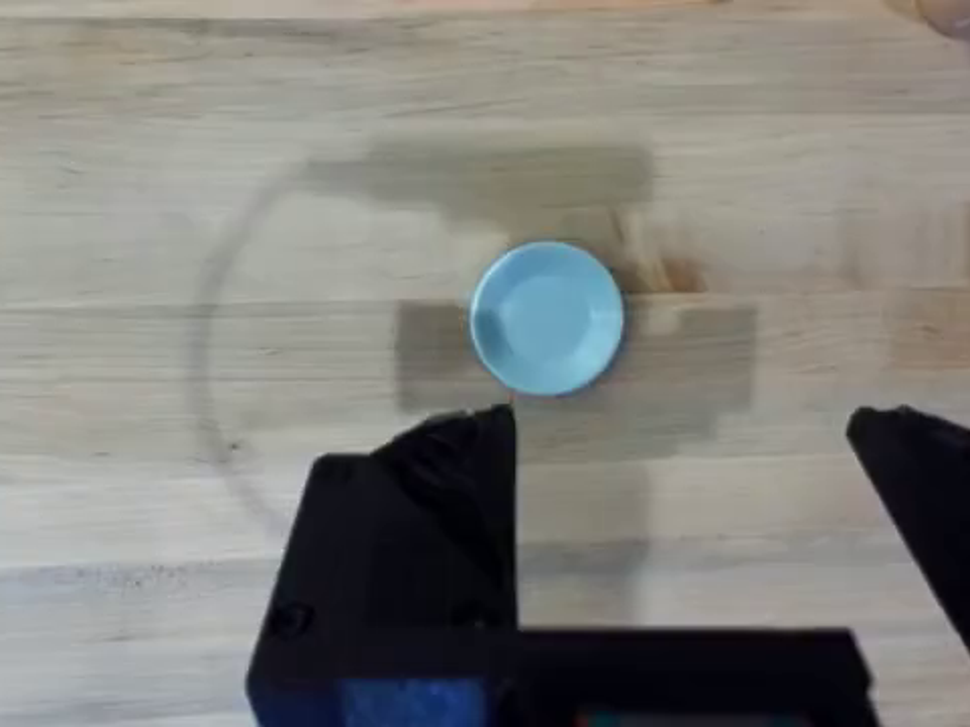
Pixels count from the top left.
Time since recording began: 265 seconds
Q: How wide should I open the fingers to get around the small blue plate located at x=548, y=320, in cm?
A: Roughly 8.2 cm
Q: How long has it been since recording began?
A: 265 seconds
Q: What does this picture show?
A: A small, round, light blue dish sits on a pale wooden surface, with the black jaws of a gripper at the bottom and right of the view.
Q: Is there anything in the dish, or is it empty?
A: The dish is empty.
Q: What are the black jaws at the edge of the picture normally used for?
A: They are used to grasp and hold objects.
